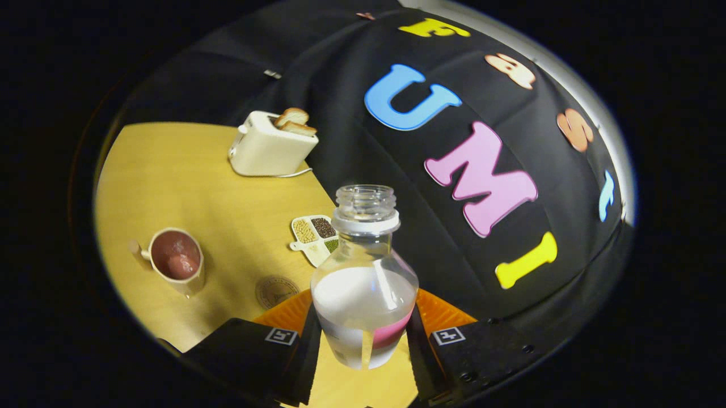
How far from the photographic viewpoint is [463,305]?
59.6cm

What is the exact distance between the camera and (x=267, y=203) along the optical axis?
1.363ft

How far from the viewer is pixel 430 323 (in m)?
0.082

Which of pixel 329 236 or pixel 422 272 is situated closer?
pixel 329 236

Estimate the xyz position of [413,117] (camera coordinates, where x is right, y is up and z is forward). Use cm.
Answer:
(15.5, 36.2, 53.3)

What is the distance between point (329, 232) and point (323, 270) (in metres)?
0.371

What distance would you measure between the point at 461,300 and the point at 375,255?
0.734 meters

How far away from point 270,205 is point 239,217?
97 mm

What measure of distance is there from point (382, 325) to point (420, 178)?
1.807 feet

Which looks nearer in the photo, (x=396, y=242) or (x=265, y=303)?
(x=265, y=303)

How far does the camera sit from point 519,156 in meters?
0.432

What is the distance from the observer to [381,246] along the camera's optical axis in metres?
0.091

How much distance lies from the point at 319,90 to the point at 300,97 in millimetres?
107

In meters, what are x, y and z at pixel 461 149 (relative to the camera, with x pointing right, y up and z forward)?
(0.298, 0.225, 0.503)

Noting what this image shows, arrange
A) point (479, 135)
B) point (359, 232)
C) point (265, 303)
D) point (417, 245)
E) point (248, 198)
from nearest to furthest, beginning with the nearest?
point (359, 232)
point (265, 303)
point (248, 198)
point (479, 135)
point (417, 245)

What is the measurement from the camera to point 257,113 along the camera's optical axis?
1.141 feet

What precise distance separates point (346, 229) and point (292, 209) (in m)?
0.420

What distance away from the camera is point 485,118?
0.446m

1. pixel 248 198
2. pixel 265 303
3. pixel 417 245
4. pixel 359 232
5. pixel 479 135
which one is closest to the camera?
pixel 359 232

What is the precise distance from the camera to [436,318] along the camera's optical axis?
0.087 metres

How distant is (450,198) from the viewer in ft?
1.804

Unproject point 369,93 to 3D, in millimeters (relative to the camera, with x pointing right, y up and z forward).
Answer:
(8, 508, 562)
